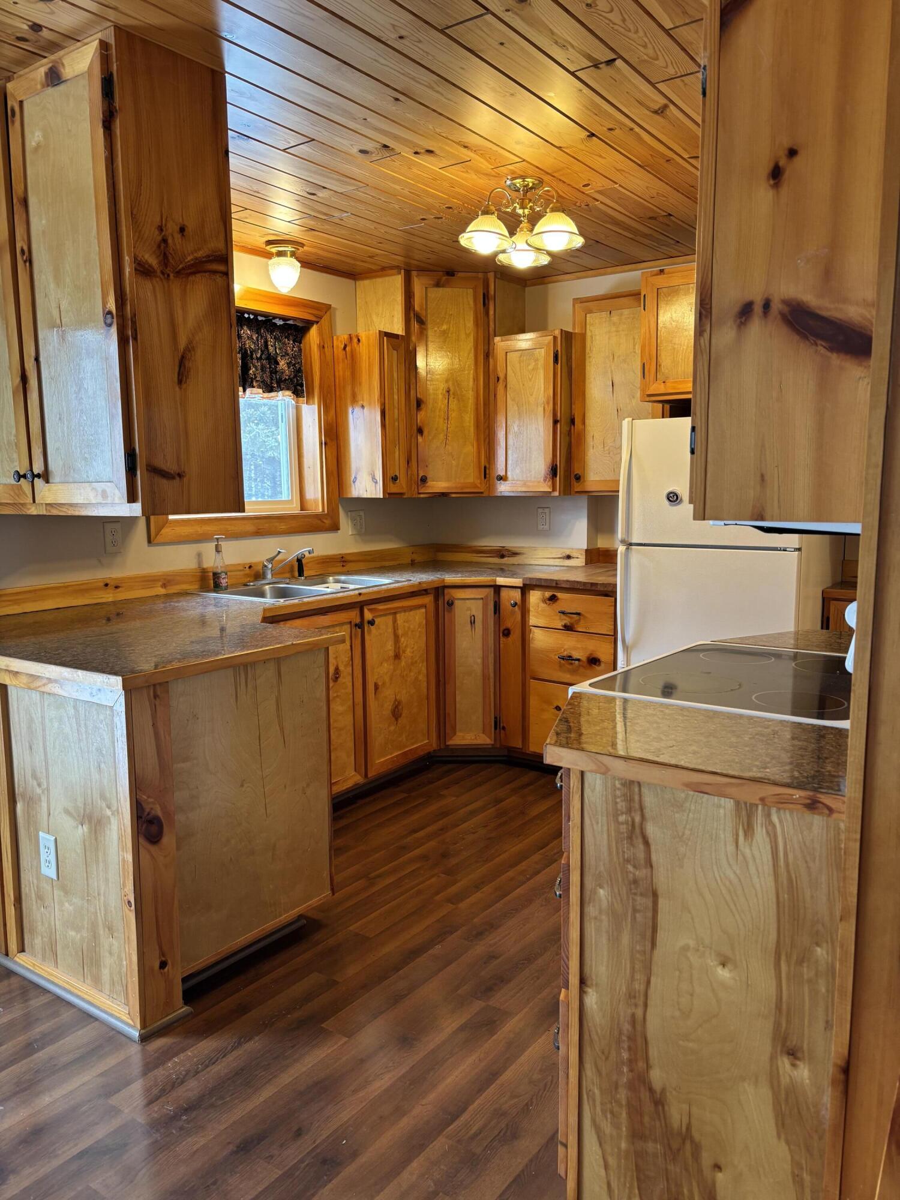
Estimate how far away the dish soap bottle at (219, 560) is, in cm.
376.4
